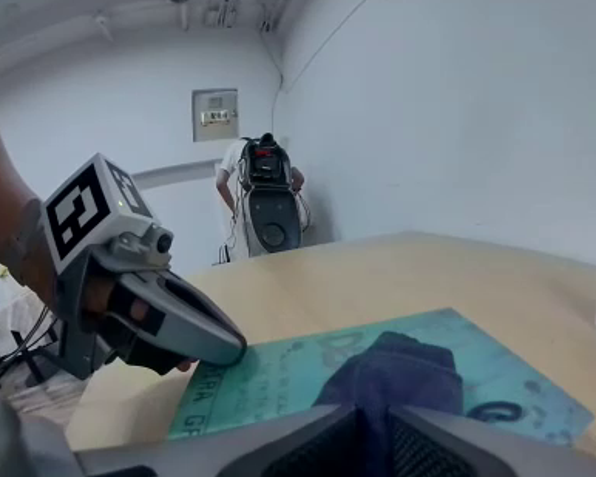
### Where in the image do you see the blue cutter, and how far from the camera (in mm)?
Not found.

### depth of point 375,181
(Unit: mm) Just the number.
1267

